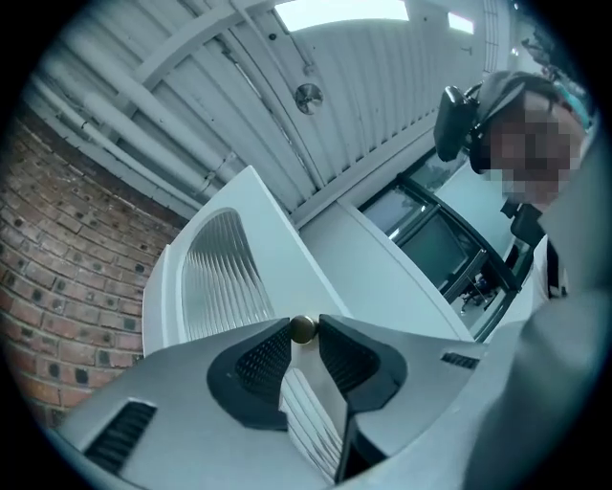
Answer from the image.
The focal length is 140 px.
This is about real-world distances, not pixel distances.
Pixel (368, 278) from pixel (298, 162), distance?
1.34m
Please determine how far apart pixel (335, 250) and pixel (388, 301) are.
0.72m
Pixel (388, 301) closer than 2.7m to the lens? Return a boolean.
True
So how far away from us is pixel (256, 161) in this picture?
1.15m
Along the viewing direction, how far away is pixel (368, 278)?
1.25m
